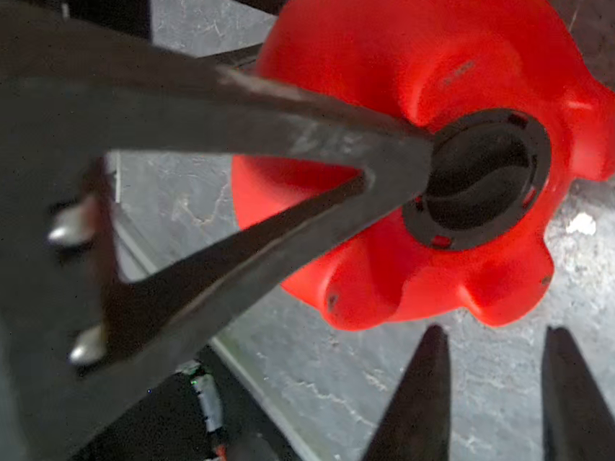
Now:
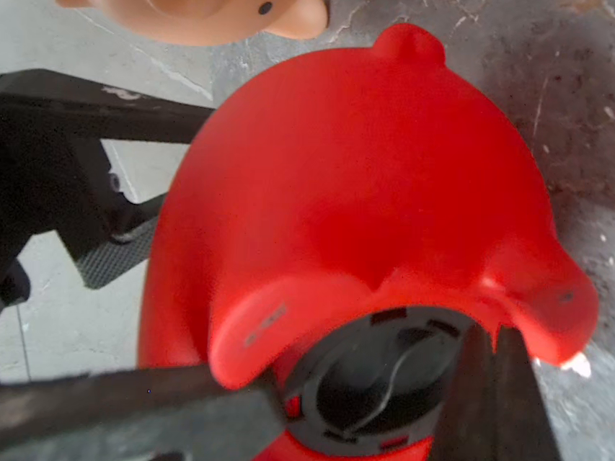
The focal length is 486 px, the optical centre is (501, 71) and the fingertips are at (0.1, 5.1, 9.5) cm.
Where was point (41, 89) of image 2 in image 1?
out of view
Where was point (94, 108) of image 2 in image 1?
out of view
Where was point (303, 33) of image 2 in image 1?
out of view
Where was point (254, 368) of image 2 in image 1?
[432, 117]
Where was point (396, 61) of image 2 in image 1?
out of view
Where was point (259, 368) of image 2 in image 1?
[434, 119]
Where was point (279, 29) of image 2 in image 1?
out of view
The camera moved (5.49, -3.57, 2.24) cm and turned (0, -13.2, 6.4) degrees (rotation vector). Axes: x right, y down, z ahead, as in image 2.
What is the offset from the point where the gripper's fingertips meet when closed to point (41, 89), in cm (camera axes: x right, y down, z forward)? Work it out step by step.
In image 1: out of view, so can't triangulate
Depth by eye ≈ 13.8 cm
Right of the camera = (x − centre x) × depth ÷ focal length = (41 − 501) × 13.8 ÷ 486 = -13.1 cm
Down from the camera = (y − centre y) × depth ÷ focal length = (89 − 71) × 13.8 ÷ 486 = 0.5 cm
From the fingertips = (right, down, depth) − fingertips = (-13.1, 0.5, 13.8) − (0.1, 5.1, 9.5) = (-13.2, -4.6, 4.3) cm
Between the fingers? no
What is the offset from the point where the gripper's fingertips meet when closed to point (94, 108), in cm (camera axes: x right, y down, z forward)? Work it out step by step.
In image 1: out of view, so can't triangulate
Depth by eye ≈ 14.0 cm
Right of the camera = (x − centre x) × depth ÷ focal length = (94 − 501) × 14.0 ÷ 486 = -11.7 cm
Down from the camera = (y − centre y) × depth ÷ focal length = (108 − 71) × 14.0 ÷ 486 = 1.1 cm
From the fingertips = (right, down, depth) − fingertips = (-11.7, 1.1, 14.0) − (0.1, 5.1, 9.5) = (-11.8, -4.0, 4.5) cm
Between the fingers? no
